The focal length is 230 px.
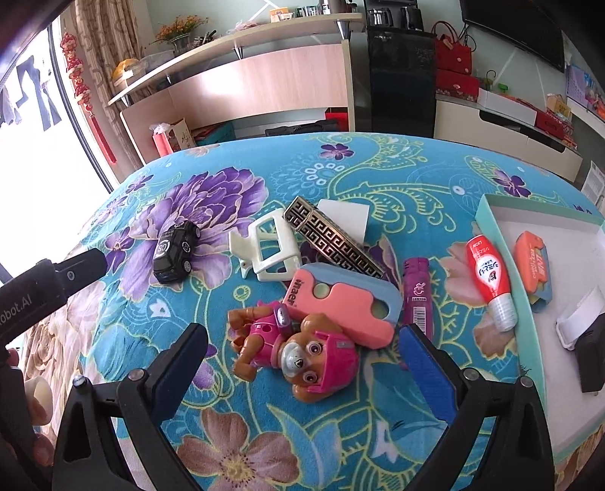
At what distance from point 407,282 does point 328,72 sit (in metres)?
1.299

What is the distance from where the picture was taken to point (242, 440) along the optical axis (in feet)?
0.330

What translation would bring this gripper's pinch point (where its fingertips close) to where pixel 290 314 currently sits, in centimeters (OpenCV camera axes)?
(-0.8, -0.4, 0.8)

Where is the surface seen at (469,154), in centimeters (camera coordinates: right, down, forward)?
(24.2, -15.1, 24.3)

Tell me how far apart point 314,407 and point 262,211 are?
0.586ft

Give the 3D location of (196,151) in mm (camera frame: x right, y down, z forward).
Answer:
(-201, -207, 376)

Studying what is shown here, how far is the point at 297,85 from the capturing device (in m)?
1.035

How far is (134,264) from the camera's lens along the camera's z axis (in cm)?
20.9

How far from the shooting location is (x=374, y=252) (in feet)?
0.586

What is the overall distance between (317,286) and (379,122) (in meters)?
1.164

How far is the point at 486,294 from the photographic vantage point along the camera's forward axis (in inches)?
4.98

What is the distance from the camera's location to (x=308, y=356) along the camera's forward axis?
10.5 centimetres

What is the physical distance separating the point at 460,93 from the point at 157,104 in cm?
184.4

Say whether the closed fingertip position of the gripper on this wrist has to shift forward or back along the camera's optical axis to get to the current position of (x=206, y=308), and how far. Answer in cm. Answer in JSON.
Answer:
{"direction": "forward", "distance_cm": 3.2}

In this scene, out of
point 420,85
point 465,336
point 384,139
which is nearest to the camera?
point 465,336

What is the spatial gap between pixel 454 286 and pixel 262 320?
0.137 meters

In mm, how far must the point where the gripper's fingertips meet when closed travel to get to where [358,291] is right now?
37

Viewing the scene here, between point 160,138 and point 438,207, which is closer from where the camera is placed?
point 438,207

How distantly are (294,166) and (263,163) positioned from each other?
4.9 cm

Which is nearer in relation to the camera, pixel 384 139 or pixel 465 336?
pixel 465 336

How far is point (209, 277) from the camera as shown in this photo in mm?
183

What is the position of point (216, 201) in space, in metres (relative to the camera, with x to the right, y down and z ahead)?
(-0.099, -0.068, 0.252)

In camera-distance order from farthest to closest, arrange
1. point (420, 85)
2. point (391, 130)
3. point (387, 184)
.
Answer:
point (391, 130)
point (420, 85)
point (387, 184)

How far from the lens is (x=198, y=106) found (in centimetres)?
119.2

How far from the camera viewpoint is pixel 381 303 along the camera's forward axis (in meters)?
0.129

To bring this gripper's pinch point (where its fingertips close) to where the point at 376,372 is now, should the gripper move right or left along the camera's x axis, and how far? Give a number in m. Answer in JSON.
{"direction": "right", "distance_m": 0.043}
